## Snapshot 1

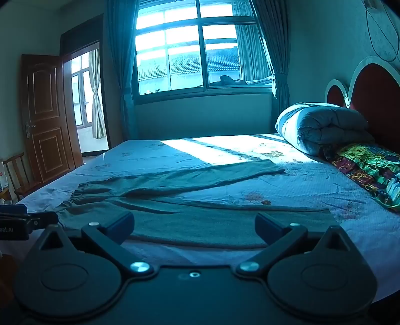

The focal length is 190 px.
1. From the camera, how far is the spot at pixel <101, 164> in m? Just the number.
1.01
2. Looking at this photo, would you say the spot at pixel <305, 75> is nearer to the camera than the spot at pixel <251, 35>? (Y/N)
Y
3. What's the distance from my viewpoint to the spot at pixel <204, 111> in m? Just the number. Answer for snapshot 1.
1.87
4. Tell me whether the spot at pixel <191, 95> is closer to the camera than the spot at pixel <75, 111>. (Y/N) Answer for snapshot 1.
Y
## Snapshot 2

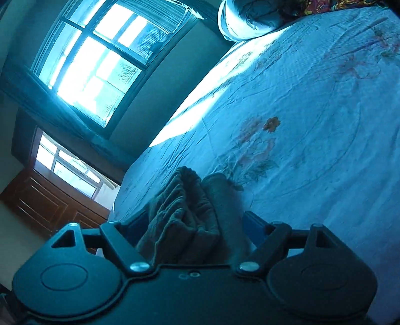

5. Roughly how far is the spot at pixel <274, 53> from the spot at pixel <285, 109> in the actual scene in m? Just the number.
0.29
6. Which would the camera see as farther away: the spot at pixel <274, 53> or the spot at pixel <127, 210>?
spot at pixel <127, 210>
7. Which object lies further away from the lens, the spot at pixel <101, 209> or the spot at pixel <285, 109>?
spot at pixel <101, 209>
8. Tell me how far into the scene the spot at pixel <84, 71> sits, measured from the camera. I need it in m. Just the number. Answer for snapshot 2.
1.56
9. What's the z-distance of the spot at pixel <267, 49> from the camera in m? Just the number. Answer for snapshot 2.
0.45
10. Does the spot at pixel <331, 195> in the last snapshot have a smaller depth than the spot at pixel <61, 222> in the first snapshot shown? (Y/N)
Y
